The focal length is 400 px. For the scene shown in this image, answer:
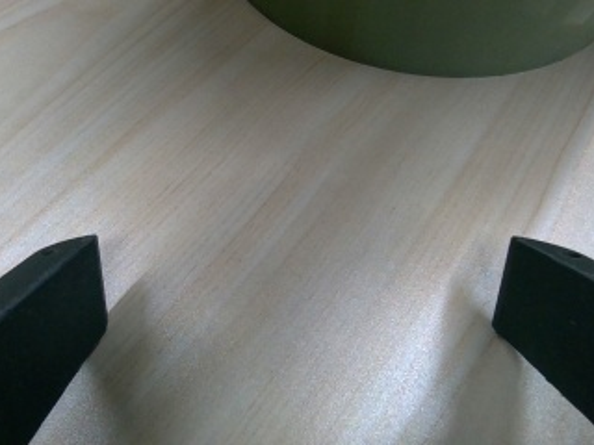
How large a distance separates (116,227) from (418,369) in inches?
3.28

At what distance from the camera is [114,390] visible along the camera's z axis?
0.09 meters

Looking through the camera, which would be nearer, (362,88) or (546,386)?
(546,386)

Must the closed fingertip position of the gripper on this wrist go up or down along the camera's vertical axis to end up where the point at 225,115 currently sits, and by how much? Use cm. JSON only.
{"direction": "up", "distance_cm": 4.1}

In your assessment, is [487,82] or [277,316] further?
[487,82]

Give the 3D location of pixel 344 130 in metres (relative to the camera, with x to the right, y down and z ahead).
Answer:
(0.014, -0.028, 0.124)

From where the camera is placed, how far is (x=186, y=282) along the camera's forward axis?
0.10 meters

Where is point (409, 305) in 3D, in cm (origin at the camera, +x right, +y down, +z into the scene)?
(2.7, 2.0, 10.1)

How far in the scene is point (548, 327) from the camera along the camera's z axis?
0.08 m

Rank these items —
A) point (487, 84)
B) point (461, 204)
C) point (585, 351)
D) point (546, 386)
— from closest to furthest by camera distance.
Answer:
1. point (585, 351)
2. point (546, 386)
3. point (461, 204)
4. point (487, 84)

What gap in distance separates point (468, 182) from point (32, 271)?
109mm

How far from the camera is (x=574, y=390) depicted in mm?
73

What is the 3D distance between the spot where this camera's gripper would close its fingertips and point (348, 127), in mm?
41

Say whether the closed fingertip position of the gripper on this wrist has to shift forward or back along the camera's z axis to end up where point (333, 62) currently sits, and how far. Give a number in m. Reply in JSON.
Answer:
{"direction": "forward", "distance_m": 0.023}

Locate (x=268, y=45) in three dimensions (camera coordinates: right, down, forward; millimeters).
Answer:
(-10, -61, 139)

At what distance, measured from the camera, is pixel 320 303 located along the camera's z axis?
9.9 cm

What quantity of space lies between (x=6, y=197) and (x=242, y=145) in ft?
0.22

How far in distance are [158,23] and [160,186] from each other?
0.07m

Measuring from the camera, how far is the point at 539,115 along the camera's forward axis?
0.13 m

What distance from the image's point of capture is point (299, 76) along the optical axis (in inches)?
5.23

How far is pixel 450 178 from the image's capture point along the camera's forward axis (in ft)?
0.39

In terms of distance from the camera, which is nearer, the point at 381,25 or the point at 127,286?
the point at 127,286

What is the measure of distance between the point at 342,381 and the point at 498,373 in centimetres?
3.6

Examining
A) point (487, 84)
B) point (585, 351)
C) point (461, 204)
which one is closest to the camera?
point (585, 351)

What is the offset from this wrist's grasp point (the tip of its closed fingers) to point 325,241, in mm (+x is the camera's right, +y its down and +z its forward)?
(7, -2, -7)

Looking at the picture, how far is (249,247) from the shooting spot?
10.5 cm

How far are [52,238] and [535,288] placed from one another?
0.11 meters
